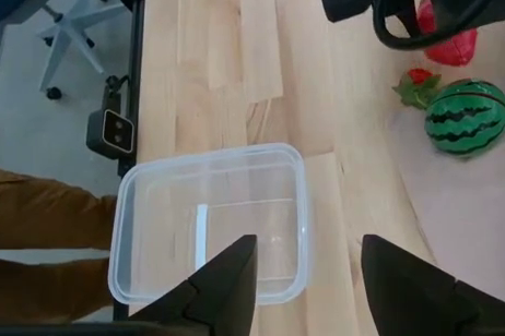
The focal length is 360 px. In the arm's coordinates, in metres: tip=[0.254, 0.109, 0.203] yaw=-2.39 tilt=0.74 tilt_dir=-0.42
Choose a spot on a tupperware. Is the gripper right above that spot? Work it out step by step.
Tupperware: pixel (211, 220)
Where the gripper would land: (378, 283)
Offset right in the picture: about -0.167 m
Offset up in the picture: about 0.067 m
Picture right, in the arm's axes = (cos(yaw), sin(yaw)) = (cos(-2.39), sin(-2.39)) = (-0.731, -0.683)
Picture up, in the arm's axes = (-sin(yaw), cos(yaw)) = (0.683, -0.731)
Move = offset right * picture right + offset up * picture up = -0.167 * (-0.731, -0.683) + 0.067 * (0.683, -0.731) = (0.168, 0.065) m
Goal = tip + move = (0.254, 0.109) + (0.168, 0.065) = (0.422, 0.174) m
Length of the move = sqrt(0.168^2 + 0.065^2) = 0.180 m
Lined up (within 0.02 m)? 0.180 >= 0.02, so no
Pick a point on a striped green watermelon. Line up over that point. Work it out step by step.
Striped green watermelon: pixel (466, 116)
Where the gripper would land: (378, 283)
Offset right in the picture: about 0.078 m
Offset up in the picture: about 0.117 m
Picture right, in the arm's axes = (cos(yaw), sin(yaw)) = (cos(-2.39), sin(-2.39)) = (-0.731, -0.683)
Picture up, in the arm's axes = (-sin(yaw), cos(yaw)) = (0.683, -0.731)
Move = offset right * picture right + offset up * picture up = 0.078 * (-0.731, -0.683) + 0.117 * (0.683, -0.731) = (0.023, -0.139) m
Goal = tip + move = (0.254, 0.109) + (0.023, -0.139) = (0.277, -0.030) m
Length of the move = sqrt(0.023^2 + (-0.139)^2) = 0.141 m
Already lined up (within 0.02 m)? 0.141 >= 0.02, so no
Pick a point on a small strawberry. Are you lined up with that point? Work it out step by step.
Small strawberry: pixel (417, 87)
Where the gripper would land: (378, 283)
Offset right in the picture: about 0.049 m
Offset up in the picture: about 0.169 m
Picture right, in the arm's axes = (cos(yaw), sin(yaw)) = (cos(-2.39), sin(-2.39)) = (-0.731, -0.683)
Picture up, in the arm's axes = (-sin(yaw), cos(yaw)) = (0.683, -0.731)
Move = offset right * picture right + offset up * picture up = 0.049 * (-0.731, -0.683) + 0.169 * (0.683, -0.731) = (0.080, -0.157) m
Goal = tip + move = (0.254, 0.109) + (0.080, -0.157) = (0.334, -0.048) m
Length of the move = sqrt(0.080^2 + (-0.157)^2) = 0.176 m
Lined up (within 0.02 m)? 0.176 >= 0.02, so no
